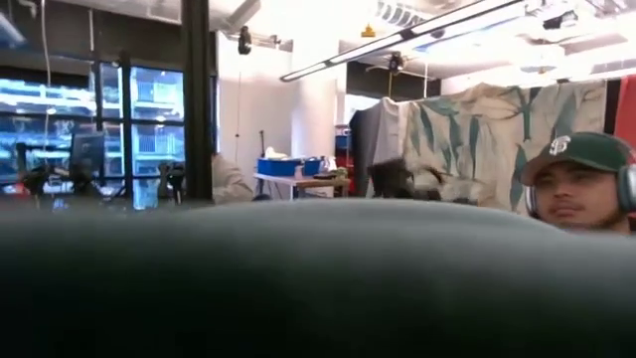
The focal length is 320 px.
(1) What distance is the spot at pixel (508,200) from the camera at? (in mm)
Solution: 1737 millimeters
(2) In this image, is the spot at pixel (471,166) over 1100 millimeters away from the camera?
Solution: yes
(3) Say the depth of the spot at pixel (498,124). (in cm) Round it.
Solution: 175 centimeters
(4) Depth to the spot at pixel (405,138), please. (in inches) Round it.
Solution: 90 inches
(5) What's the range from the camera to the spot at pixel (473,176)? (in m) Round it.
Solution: 1.88 meters
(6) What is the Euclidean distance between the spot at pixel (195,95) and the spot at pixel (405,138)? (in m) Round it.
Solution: 1.95 meters
